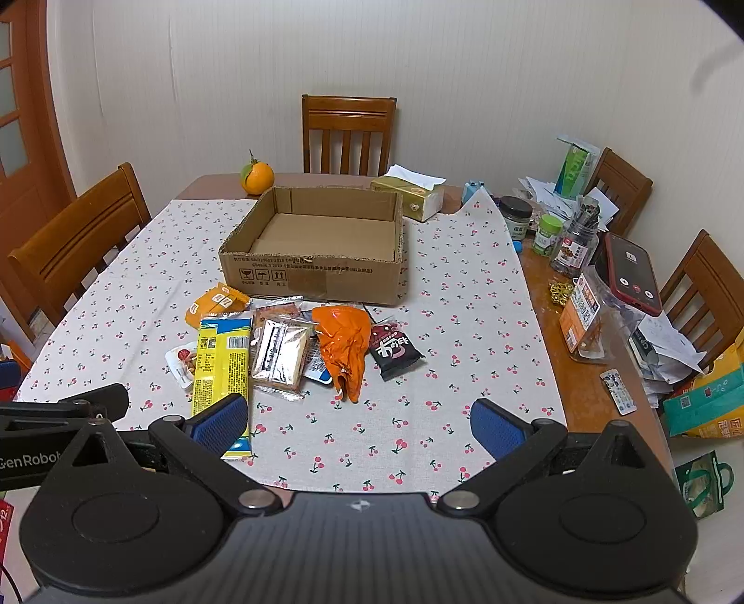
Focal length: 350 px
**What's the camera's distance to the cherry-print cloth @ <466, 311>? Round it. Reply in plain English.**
Looks like 50 cm.

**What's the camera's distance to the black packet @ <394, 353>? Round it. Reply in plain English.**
Looks like 41 cm.

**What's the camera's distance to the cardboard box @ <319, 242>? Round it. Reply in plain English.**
Looks like 59 cm.

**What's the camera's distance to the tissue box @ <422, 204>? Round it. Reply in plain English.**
Looks like 65 cm.

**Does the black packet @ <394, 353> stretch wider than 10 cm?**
no

